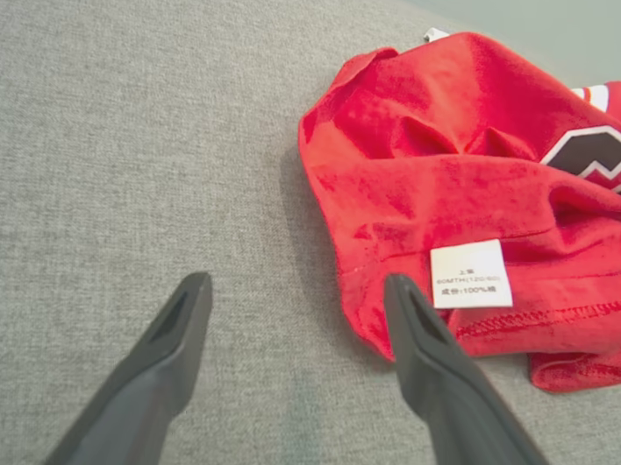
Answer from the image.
Input: Which is at a greater distance from the camera, the small white tag near (469,270) or the garment near (449,105)?
Output: The garment, it's more distant.
Input: what is distance between the garment near (449,105) and the small white tag near (469,270)
Measure in centimetres.
Output: approx 9cm
